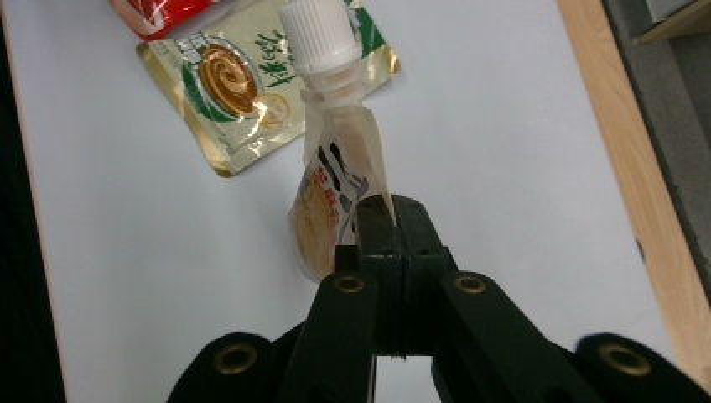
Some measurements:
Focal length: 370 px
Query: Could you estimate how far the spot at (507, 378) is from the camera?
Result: It's about 4.7 centimeters away.
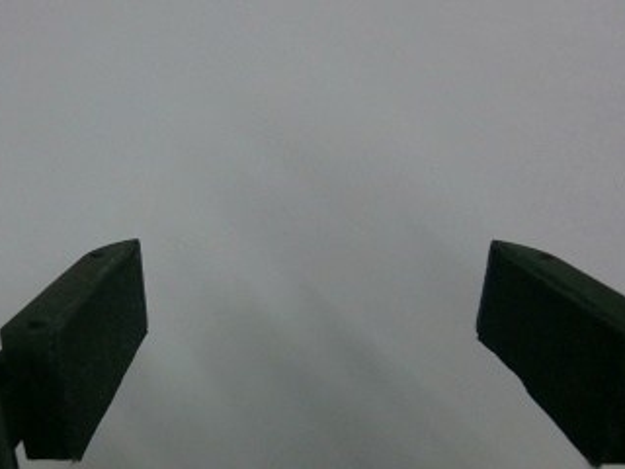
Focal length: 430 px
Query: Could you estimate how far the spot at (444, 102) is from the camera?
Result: It's about 20.5 centimeters away.
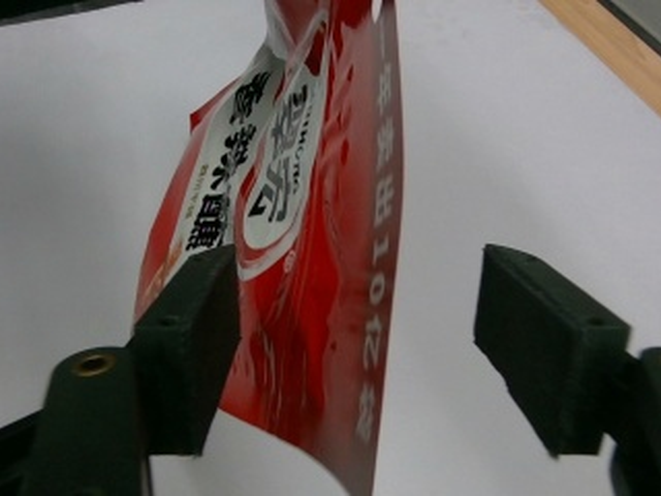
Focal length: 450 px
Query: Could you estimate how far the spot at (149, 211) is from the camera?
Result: It's about 28.5 centimeters away.
